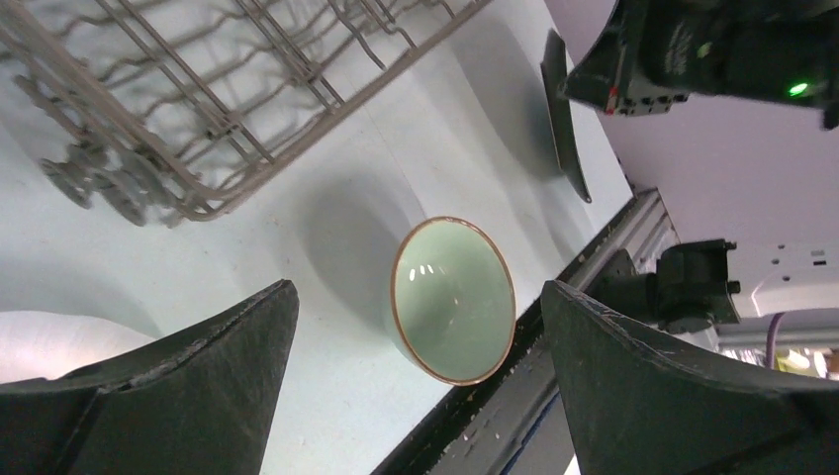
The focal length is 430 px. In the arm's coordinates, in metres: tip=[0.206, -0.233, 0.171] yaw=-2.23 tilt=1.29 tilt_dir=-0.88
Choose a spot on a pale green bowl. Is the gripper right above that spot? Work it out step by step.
Pale green bowl: at (449, 312)
Spot straight below the gripper: (259, 331)
Error right in the image ≈ 0.144 m
Error up in the image ≈ 0.024 m
Image right, in the arm's axes = (cos(yaw), sin(yaw)) = (cos(-2.23), sin(-2.23)) = (-0.612, -0.790)
Image up, in the arm's axes = (-sin(yaw), cos(yaw)) = (0.790, -0.612)
Move = error right · image right + error up · image up = 0.144 · (-0.612, -0.790) + 0.024 · (0.790, -0.612) = (-0.069, -0.128) m
Goal = tip + move = (0.206, -0.233) + (-0.069, -0.128) = (0.137, -0.361) m
Distance to move = √((-0.069)² + (-0.128)²) = 0.145 m
Lined up (within 0.02 m)? 0.145 ≥ 0.02, so no
